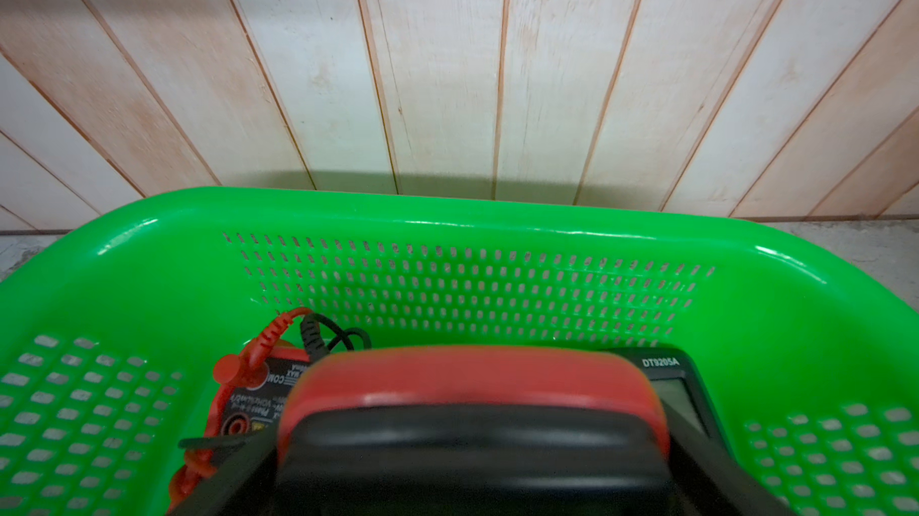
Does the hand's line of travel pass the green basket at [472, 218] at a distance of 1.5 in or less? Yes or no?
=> yes
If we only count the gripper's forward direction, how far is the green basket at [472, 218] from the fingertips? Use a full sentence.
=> For the fingertips to be even with the green basket at [472, 218], the arm must advance 78 mm.
